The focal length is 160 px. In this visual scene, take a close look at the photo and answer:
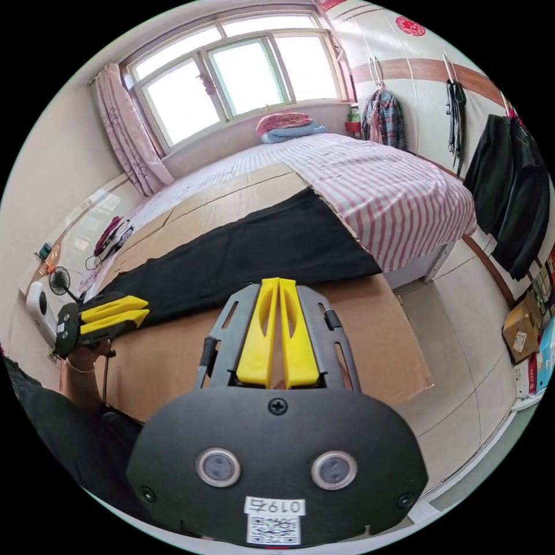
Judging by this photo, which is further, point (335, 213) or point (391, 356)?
point (335, 213)

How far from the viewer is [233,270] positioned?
342 mm

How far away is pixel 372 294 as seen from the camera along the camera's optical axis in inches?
9.65

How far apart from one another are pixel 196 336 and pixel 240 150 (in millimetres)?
2890

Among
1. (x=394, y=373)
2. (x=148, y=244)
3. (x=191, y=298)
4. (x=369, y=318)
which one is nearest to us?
(x=394, y=373)

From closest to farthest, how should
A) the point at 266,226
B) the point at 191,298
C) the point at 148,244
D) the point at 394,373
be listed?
1. the point at 394,373
2. the point at 191,298
3. the point at 266,226
4. the point at 148,244

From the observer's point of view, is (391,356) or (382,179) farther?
(382,179)

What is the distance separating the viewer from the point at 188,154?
192.6 centimetres

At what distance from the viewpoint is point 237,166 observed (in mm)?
1254

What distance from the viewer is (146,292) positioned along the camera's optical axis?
401mm

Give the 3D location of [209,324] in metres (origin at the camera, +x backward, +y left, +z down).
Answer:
(-0.291, 0.134, 0.086)

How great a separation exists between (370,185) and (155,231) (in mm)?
1108

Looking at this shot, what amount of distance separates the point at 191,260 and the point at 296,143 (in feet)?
5.850

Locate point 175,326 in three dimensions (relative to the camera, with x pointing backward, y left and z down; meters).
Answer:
(-0.310, 0.230, 0.104)

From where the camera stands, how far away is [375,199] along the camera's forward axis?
1.421ft

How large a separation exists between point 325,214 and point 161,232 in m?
0.832

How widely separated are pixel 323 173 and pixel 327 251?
578 mm

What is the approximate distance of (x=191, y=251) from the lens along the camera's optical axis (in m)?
0.452

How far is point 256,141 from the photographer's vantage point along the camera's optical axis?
202.3cm

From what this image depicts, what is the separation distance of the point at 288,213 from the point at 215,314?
318 millimetres

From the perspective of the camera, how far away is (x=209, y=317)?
300 millimetres

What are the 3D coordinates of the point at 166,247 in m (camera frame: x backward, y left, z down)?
(-0.573, 0.469, -0.138)

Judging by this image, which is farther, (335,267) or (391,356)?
(335,267)
